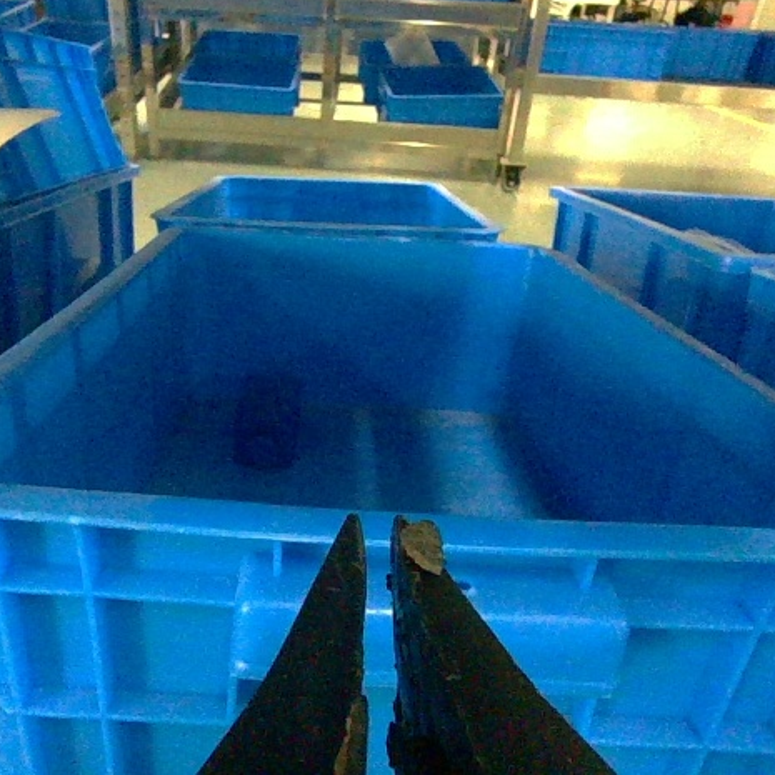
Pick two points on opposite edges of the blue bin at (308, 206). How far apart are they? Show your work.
Physical size ~ 32.0 cm
Edges: (174, 202), (476, 212)
Size in the image = sqrt((476 - 174)**2 + (212 - 202)**2) = 302 px
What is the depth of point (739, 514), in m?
0.284
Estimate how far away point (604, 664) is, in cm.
17.7
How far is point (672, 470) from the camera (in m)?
0.337
